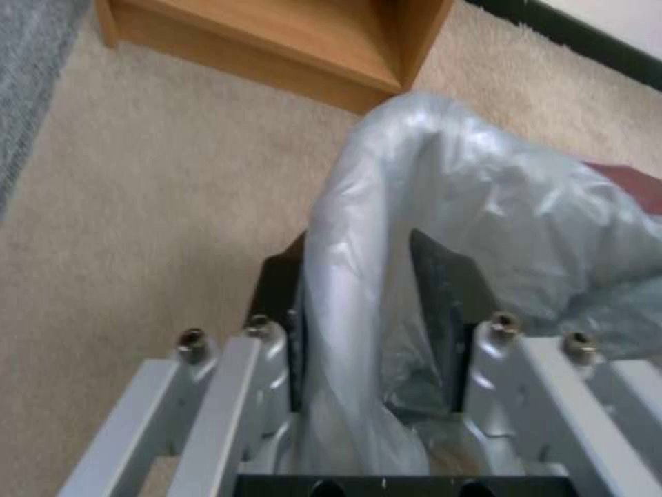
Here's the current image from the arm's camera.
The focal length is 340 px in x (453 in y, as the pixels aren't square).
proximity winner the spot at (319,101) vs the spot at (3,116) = the spot at (3,116)
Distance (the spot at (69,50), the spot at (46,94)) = 6 centimeters
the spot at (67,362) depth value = 30 centimeters
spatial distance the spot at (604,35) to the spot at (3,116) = 116 centimeters
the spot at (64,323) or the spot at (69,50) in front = the spot at (64,323)
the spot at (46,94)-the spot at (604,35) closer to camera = the spot at (46,94)
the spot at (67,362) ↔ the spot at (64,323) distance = 3 centimeters
